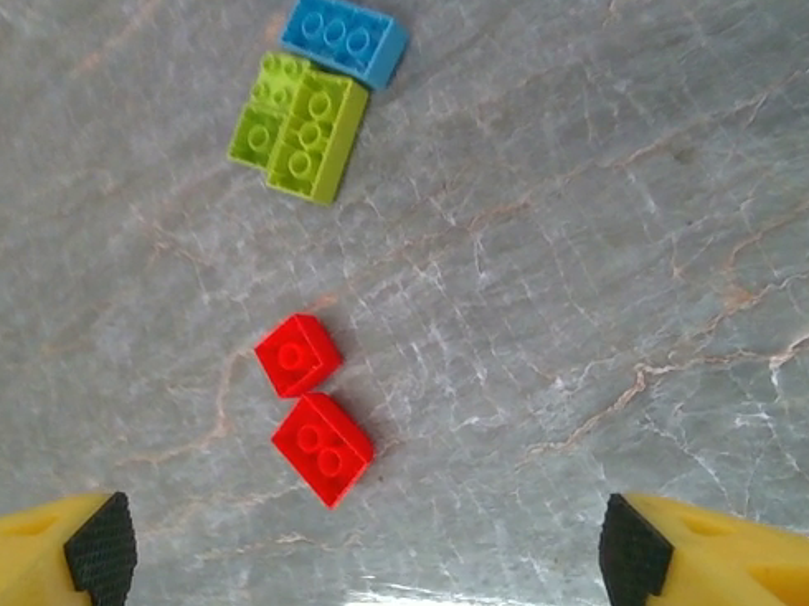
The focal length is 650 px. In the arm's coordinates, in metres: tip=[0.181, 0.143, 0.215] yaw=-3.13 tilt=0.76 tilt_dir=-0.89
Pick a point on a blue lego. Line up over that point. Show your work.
Blue lego: pixel (359, 42)
Where the gripper would land: (613, 416)
Gap right in the image ≈ -0.113 m
Gap up in the image ≈ 0.185 m
Image right, in the arm's axes = (cos(yaw), sin(yaw)) = (cos(-3.13), sin(-3.13)) = (-1.000, -0.012)
Image up, in the arm's axes = (-sin(yaw), cos(yaw)) = (0.012, -1.000)
Move = gap right × image right + gap up × image up = -0.113 × (-1.000, -0.012) + 0.185 × (0.012, -1.000) = (0.115, -0.184) m
Target = tip + move = (0.181, 0.143) + (0.115, -0.184) = (0.296, -0.041) m
Distance to move = √(0.115² + (-0.184)²) = 0.217 m
Lined up to begin with (within 0.02 m)? 0.217 ≥ 0.02, so no
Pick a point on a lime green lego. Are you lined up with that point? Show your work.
Lime green lego: pixel (317, 137)
Where the gripper would land: (613, 416)
Gap right in the image ≈ -0.134 m
Gap up in the image ≈ 0.137 m
Image right, in the arm's axes = (cos(yaw), sin(yaw)) = (cos(-3.13), sin(-3.13)) = (-1.000, -0.012)
Image up, in the arm's axes = (-sin(yaw), cos(yaw)) = (0.012, -1.000)
Move = gap right × image right + gap up × image up = -0.134 × (-1.000, -0.012) + 0.137 × (0.012, -1.000) = (0.136, -0.135) m
Target = tip + move = (0.181, 0.143) + (0.136, -0.135) = (0.317, 0.008) m
Distance to move = √(0.136² + (-0.135)²) = 0.192 m
Lined up (within 0.02 m)? 0.192 ≥ 0.02, so no
